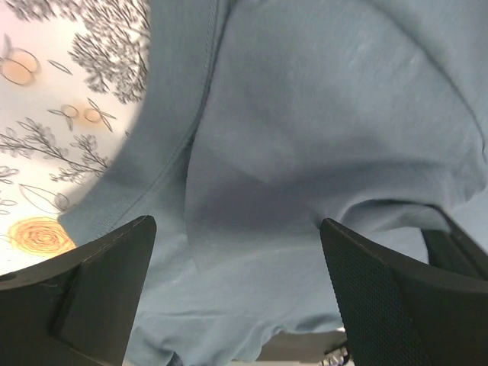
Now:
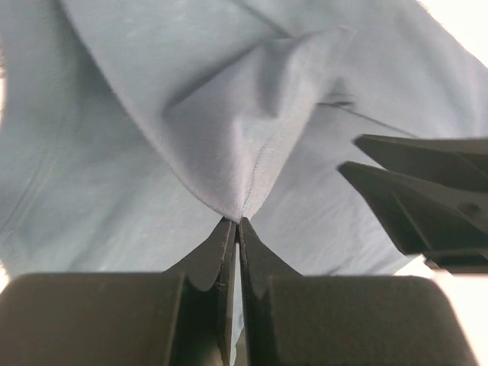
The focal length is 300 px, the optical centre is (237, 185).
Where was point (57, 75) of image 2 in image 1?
[196, 105]
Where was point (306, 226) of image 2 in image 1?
hidden
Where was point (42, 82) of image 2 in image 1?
[178, 109]
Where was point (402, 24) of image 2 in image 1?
out of view
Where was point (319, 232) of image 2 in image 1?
hidden
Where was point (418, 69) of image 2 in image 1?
out of view
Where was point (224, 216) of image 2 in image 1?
on the gripper
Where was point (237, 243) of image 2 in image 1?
on the gripper
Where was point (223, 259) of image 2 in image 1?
on the gripper
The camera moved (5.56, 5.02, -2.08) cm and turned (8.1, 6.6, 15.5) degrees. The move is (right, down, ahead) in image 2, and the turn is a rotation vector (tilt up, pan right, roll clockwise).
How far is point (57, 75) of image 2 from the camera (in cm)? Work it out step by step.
Match in image 1: (196, 105)
Lens distortion: small
With the camera's turn undone = (196, 105) rotated by (-8.1, -6.6, -15.5) degrees = (147, 166)
Shift in y = 166 − 75 = 91 px
Pixels from centre = 166 − 185 = -19 px
Depth = (focal length × move down − pixels from centre × move ahead) ÷ shift = (300 × 5.02 − (-19) × (-2.08)) ÷ 91 = (1506 − 39.52) ÷ 91 = 1466.48 ÷ 91 = 16.1 cm
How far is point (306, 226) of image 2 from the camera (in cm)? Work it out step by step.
Match in image 1: hidden, so can't triangulate
Depth by eye ≈ 34.7 cm
